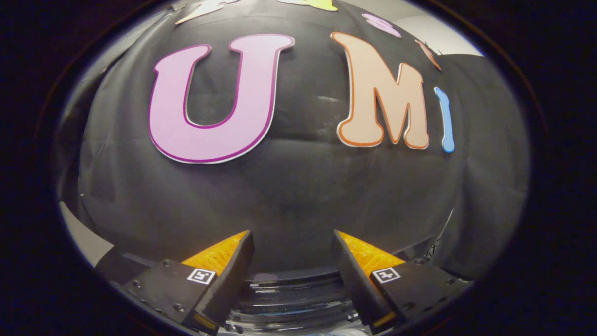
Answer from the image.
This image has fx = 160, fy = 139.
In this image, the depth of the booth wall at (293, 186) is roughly 27.9 centimetres.
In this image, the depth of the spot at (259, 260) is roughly 28.4 centimetres.
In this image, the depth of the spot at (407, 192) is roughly 34.5 centimetres.
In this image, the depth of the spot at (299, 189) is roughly 28.3 centimetres.
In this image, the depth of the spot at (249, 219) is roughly 27.1 centimetres.
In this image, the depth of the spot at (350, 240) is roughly 12.0 centimetres.
